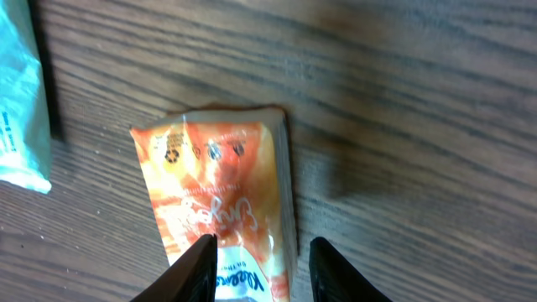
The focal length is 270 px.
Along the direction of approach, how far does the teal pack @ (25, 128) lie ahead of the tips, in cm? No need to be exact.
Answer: 4
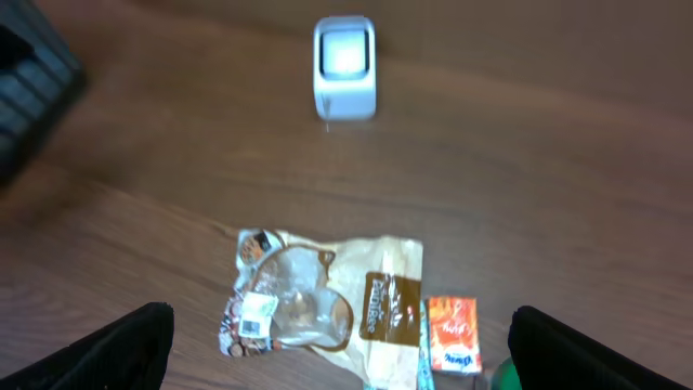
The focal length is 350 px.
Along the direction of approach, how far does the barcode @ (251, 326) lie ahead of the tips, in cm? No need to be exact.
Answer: 22
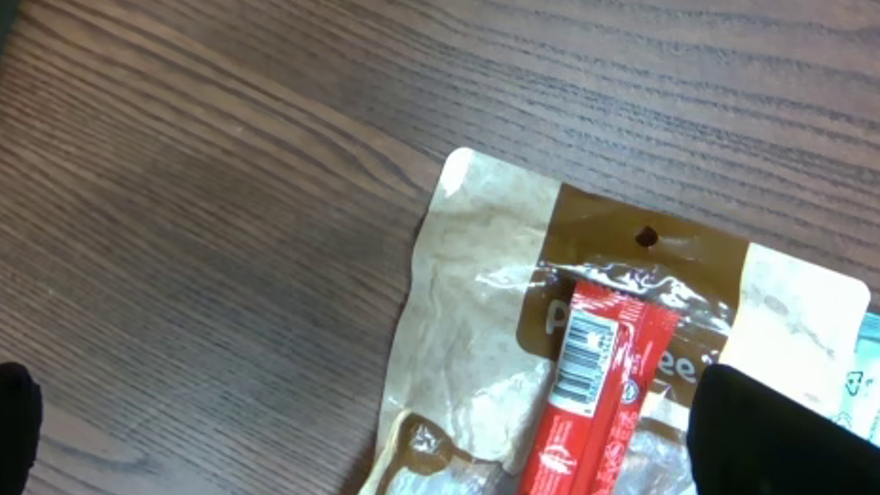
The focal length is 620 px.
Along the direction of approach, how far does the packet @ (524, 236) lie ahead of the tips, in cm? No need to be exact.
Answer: 13
